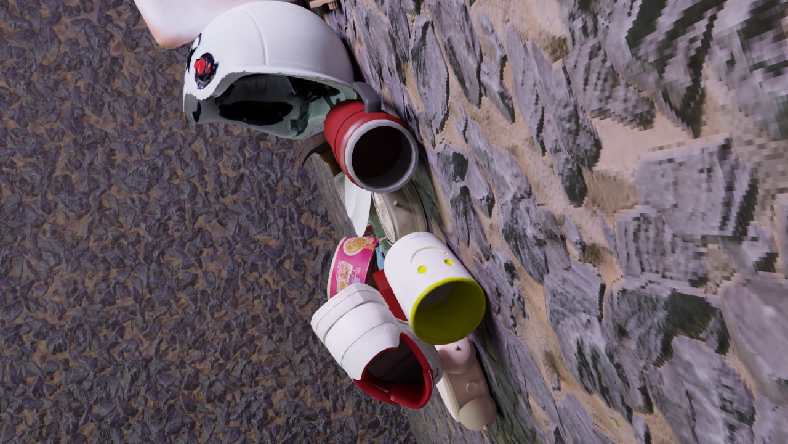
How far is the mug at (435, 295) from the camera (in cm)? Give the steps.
Opposite edges: (396, 241), (467, 336)
Physical size across the line of sight ≈ 12.9 cm
Size in the image = √((467 - 396)² + (336 - 241)²) = 119 px
Focal length ≈ 560 px
Distance from the camera = focal length · physical size / size in the image = 560 · 12.9 / 119 = 60.7 cm
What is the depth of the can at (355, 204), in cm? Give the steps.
Opposite edges: (339, 172), (364, 235)
Physical size across the line of sight ≈ 13.7 cm
Size in the image = √((364 - 339)² + (235 - 172)²) = 68 px
Distance from the camera = focal length · physical size / size in the image = 560 · 13.7 / 68 = 112.8 cm
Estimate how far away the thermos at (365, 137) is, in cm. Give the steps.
Opposite edges: (335, 105), (405, 185)
Physical size across the line of sight ≈ 12.6 cm
Size in the image = √((405 - 335)² + (185 - 105)²) = 106 px
Distance from the camera = focal length · physical size / size in the image = 560 · 12.6 / 106 = 66.6 cm
